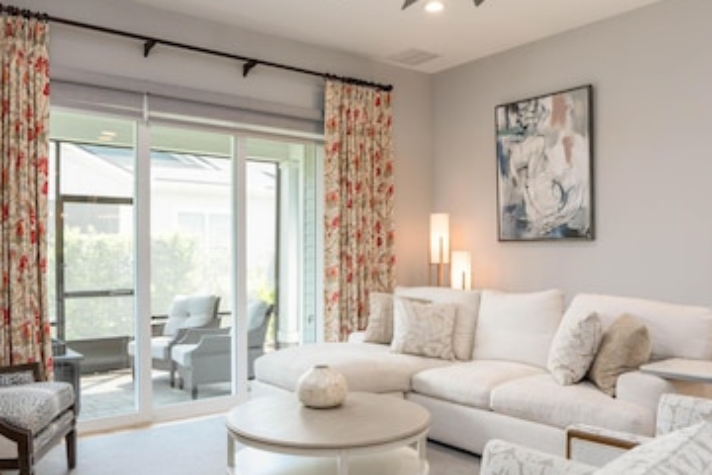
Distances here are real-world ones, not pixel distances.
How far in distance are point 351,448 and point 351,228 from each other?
2997 millimetres

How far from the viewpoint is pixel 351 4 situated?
169 inches

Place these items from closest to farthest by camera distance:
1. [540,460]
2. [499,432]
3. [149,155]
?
[540,460], [499,432], [149,155]

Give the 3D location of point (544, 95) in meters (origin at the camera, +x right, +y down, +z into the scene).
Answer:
(1.46, -1.09, 4.96)

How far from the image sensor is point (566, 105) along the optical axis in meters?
4.82

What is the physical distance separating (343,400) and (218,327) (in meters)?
2.04

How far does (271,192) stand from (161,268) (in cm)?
113

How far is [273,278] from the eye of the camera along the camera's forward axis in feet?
16.3

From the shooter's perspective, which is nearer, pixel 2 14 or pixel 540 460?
pixel 540 460

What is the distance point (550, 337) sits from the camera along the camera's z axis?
3.92 meters

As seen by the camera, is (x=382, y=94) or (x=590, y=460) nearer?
(x=590, y=460)

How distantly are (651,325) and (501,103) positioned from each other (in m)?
2.46

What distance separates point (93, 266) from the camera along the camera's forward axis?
4068 millimetres

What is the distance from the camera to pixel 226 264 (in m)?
4.67

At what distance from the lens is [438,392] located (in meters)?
3.72

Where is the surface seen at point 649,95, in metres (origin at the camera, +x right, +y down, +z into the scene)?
(2.00, -0.96, 4.40)

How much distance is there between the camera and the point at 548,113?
4.92 metres

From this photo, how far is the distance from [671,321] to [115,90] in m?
3.69

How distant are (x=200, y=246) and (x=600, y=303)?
2.76 meters

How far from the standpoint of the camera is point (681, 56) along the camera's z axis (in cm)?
427

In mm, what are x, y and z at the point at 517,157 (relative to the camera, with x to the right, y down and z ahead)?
(1292, -638, 5107)

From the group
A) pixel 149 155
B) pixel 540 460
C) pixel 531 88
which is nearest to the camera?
pixel 540 460

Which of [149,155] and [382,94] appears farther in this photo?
[382,94]
